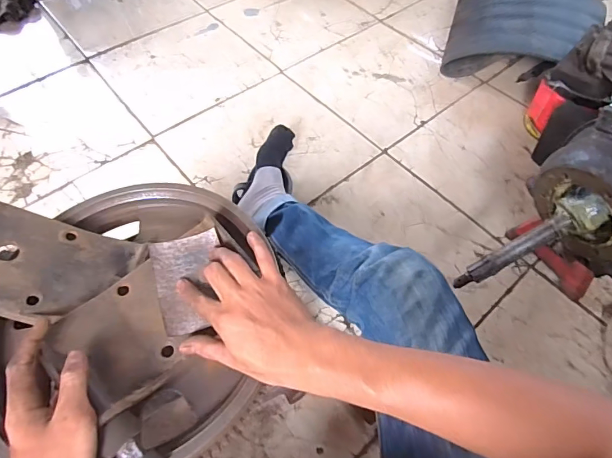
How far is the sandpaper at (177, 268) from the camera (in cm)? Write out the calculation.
Endpoints: (185, 236), (184, 335)
Real size ≈ 10.3 cm
Size in the image = √((185 - 184)² + (335 - 236)²) = 99 px
Focal length ≈ 430 px
Distance = focal length × real size / size in the image = 430 × 10.3 / 99 = 44.7 cm
